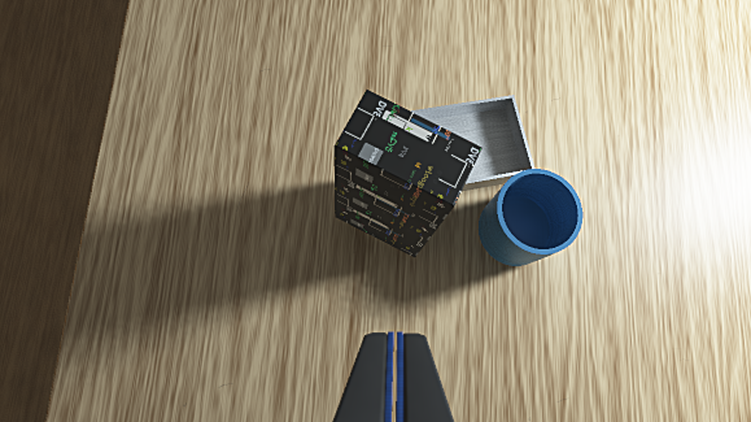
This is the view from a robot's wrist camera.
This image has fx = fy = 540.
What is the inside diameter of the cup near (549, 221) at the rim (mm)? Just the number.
59
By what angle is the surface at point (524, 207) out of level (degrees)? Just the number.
1
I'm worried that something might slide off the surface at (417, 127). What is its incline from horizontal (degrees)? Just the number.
0
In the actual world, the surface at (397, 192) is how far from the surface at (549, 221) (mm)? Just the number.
191
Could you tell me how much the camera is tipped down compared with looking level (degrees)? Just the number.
74
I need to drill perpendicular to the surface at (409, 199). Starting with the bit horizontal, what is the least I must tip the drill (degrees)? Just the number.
0
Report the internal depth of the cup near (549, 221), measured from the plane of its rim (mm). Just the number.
54
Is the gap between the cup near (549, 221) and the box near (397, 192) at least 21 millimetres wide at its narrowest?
Yes.
